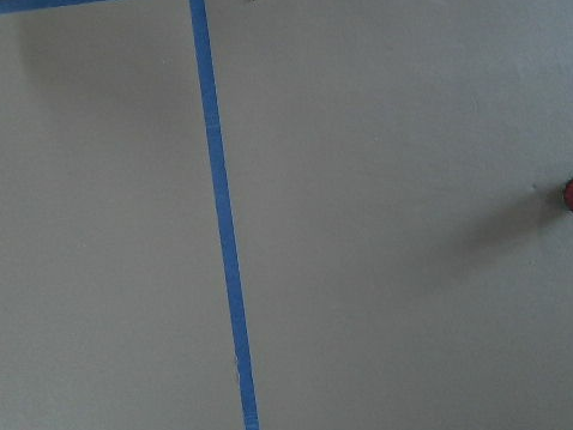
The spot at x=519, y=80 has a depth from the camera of 36.6 centimeters.
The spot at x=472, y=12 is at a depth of 36.0 centimeters.
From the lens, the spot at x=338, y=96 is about 36.3 centimeters away.
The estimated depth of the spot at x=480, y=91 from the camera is 36.6 centimeters.
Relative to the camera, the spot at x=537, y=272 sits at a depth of 38.1 centimeters.
